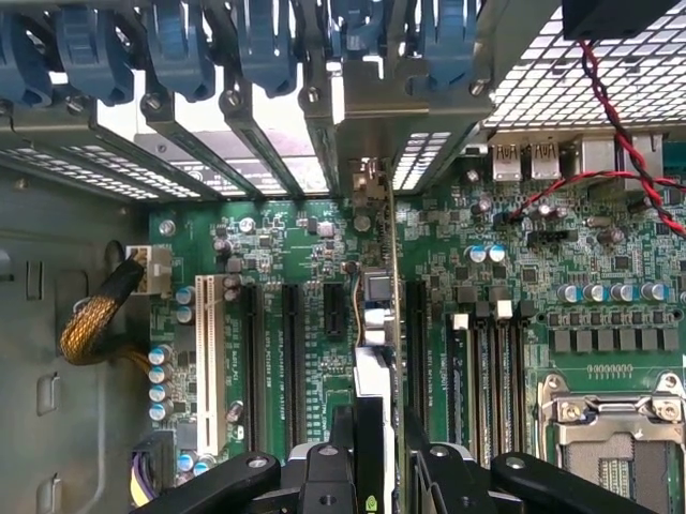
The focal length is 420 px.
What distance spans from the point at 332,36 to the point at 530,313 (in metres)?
0.152

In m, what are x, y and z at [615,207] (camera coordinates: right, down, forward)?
(0.137, -0.027, 0.209)

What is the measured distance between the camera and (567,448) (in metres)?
0.202

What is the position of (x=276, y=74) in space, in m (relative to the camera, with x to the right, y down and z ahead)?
(-0.015, -0.043, 0.095)

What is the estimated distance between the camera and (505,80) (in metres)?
0.133

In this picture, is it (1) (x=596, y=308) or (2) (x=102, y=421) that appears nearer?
(2) (x=102, y=421)

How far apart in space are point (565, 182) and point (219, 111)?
13.8 centimetres

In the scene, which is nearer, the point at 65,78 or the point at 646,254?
the point at 65,78

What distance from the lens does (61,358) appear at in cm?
16.4

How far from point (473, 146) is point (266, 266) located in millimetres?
114

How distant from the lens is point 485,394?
8.13 inches

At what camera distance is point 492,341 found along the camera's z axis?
20.7cm

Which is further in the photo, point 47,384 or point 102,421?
point 102,421

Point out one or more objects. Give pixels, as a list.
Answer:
- gpu (370, 375)

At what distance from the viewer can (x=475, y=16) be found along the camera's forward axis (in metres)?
0.089

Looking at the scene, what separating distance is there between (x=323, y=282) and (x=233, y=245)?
50mm

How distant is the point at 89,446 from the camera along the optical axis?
0.178m

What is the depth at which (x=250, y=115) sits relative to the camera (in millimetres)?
108
